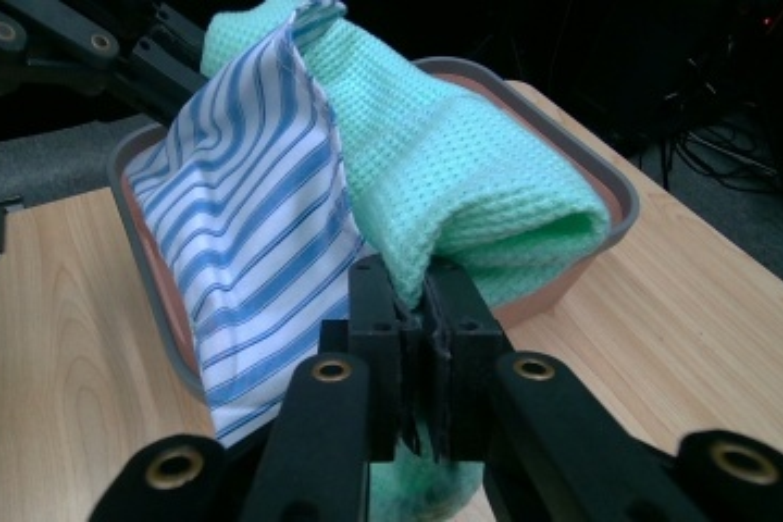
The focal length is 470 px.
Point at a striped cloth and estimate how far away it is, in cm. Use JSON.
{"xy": [240, 190], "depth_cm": 12.4}
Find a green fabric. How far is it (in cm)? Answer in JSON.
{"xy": [466, 194], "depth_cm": 8.9}
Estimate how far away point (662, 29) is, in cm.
122.0
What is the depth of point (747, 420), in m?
0.29
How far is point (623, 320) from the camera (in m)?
0.33
